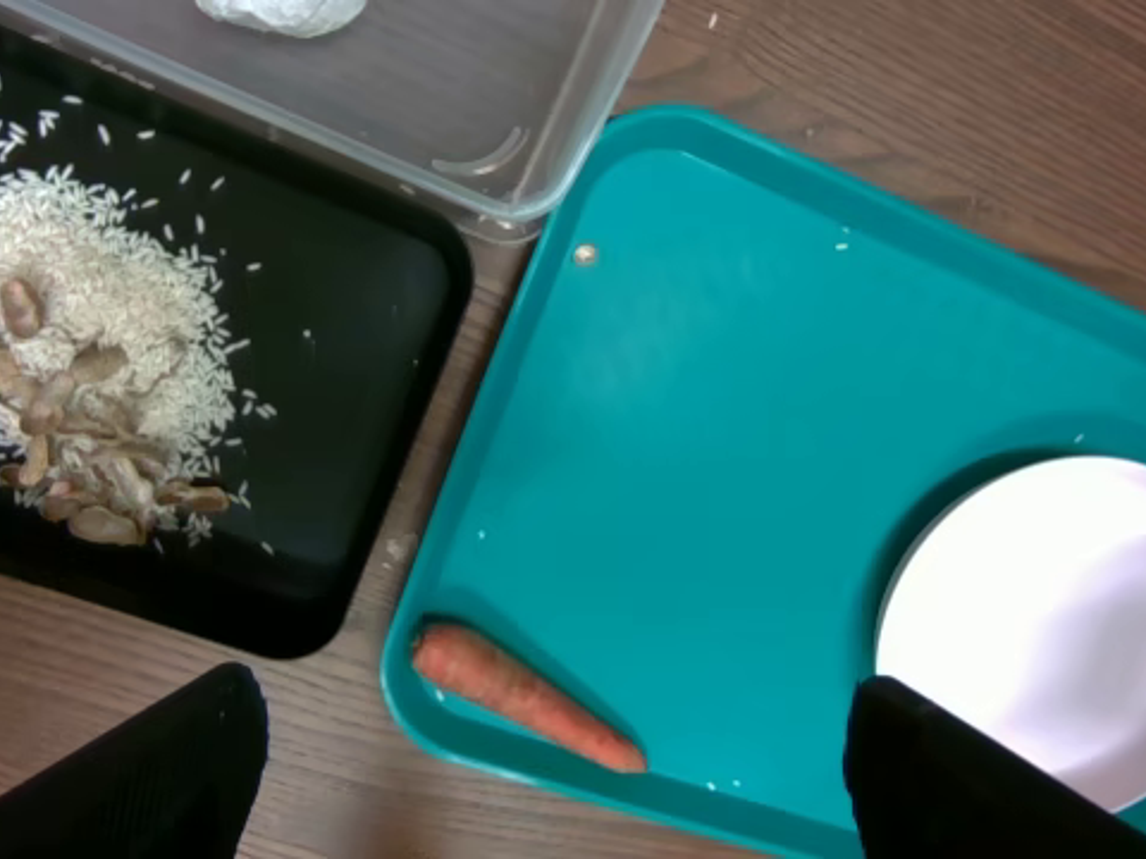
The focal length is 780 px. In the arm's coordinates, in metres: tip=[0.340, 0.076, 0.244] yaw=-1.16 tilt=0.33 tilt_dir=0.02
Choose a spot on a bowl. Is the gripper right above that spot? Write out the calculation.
Bowl: at (1068, 607)
Where the gripper would land: (485, 426)
Gap right in the image ≈ 0.286 m
Gap up in the image ≈ -0.092 m
Image right, in the arm's axes = (cos(yaw), sin(yaw)) = (cos(-1.16), sin(-1.16)) = (0.399, -0.917)
Image up, in the arm's axes = (-sin(yaw), cos(yaw)) = (0.917, 0.399)
Move = gap right × image right + gap up × image up = 0.286 × (0.399, -0.917) + (-0.092) × (0.917, 0.399) = (0.030, -0.299) m
New position = tip + move = (0.340, 0.076) + (0.030, -0.299) = (0.370, -0.223) m
Length of the move = √(0.030² + (-0.299)²) = 0.301 m
Lined up (within 0.02 m)? 0.301 ≥ 0.02, so no
